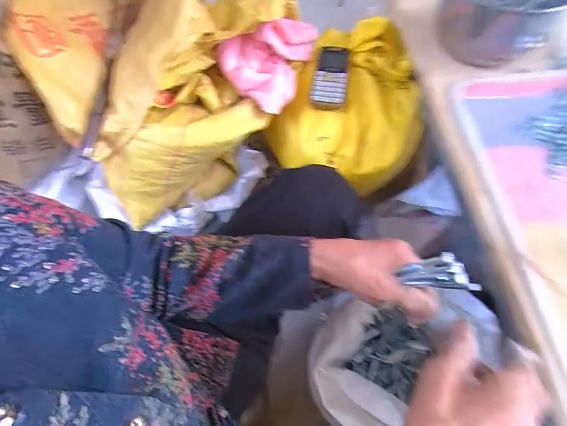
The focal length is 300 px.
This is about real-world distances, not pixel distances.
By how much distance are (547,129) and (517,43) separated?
0.146m

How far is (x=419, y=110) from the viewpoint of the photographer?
20.70 inches

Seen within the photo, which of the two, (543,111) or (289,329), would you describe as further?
(289,329)

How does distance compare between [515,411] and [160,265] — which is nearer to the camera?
[515,411]

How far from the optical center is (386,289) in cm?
28.8

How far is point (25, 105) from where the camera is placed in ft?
1.439

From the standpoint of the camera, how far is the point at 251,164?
1.900ft

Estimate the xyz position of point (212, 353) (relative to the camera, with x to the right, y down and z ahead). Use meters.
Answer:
(-0.085, 0.169, 0.357)

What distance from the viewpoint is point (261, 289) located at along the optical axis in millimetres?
327

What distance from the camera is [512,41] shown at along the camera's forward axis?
432 mm

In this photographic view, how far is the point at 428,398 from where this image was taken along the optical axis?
21.7cm

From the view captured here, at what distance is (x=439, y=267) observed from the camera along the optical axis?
0.909ft

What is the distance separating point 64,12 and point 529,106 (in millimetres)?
681

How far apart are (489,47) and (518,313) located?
375mm

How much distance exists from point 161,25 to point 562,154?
542 millimetres

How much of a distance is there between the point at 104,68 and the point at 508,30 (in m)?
0.588

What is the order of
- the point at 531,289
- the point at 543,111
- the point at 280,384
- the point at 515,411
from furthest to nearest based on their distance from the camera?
1. the point at 280,384
2. the point at 543,111
3. the point at 531,289
4. the point at 515,411

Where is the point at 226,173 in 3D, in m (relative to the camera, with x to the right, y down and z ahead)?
(-0.114, -0.080, 0.599)

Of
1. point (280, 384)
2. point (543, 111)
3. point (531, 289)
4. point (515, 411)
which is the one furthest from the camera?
point (280, 384)

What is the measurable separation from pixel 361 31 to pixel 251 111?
10.63 inches

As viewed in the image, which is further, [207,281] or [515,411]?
[207,281]

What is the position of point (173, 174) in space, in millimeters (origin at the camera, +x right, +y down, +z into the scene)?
(-182, -64, 493)

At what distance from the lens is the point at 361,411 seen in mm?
404
